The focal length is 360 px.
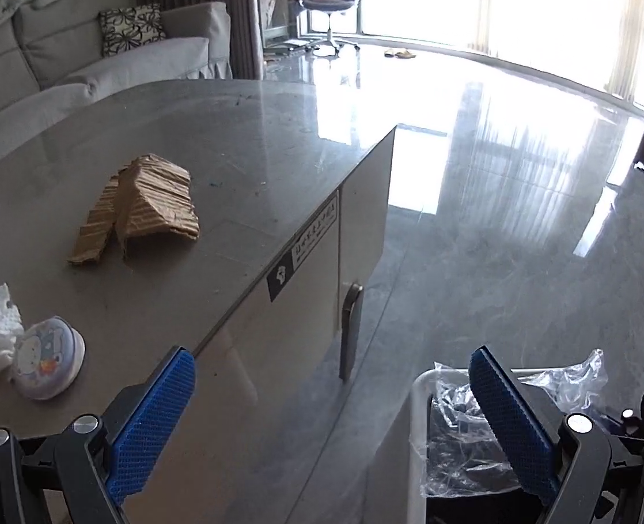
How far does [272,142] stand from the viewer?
1.203ft

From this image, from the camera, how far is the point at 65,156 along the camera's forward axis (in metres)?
0.396

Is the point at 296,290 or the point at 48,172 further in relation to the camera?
the point at 48,172

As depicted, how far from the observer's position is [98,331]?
0.612ft

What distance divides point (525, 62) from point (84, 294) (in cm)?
369.4

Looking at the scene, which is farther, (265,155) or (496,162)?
(496,162)

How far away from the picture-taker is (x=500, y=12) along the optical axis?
2.367 m

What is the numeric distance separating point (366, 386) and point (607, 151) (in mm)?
1848

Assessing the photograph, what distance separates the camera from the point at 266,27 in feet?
9.232

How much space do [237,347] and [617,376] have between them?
770mm

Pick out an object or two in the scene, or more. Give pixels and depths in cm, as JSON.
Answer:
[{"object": "glossy grey floor", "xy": [529, 216], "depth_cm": 94.1}, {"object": "stone-topped counter", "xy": [234, 141], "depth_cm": 37.3}, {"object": "pale sofa", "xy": [56, 61], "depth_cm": 120.9}]

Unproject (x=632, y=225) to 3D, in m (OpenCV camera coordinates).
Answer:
(1.112, -0.126, 0.905)

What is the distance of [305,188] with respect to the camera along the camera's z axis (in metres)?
0.296

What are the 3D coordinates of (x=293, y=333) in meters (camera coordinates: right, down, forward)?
(-0.026, 0.066, 0.321)

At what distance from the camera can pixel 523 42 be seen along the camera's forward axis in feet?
8.051

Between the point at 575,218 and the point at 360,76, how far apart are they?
5.542 feet

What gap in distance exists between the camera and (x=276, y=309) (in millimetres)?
269

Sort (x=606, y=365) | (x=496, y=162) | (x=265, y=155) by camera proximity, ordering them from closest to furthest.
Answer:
(x=265, y=155) < (x=606, y=365) < (x=496, y=162)
